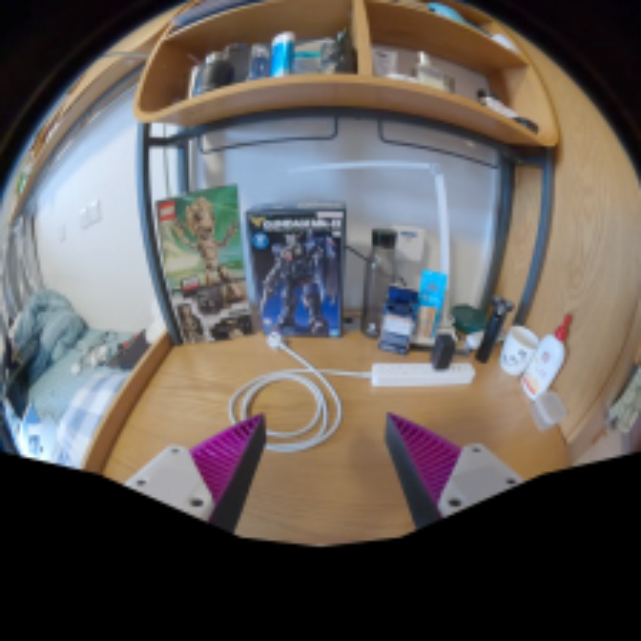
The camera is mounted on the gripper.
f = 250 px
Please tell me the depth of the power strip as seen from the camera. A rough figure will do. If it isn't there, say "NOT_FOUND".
about 47 centimeters
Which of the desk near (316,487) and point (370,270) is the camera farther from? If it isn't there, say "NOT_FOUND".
point (370,270)
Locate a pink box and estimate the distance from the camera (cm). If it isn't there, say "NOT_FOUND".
NOT_FOUND
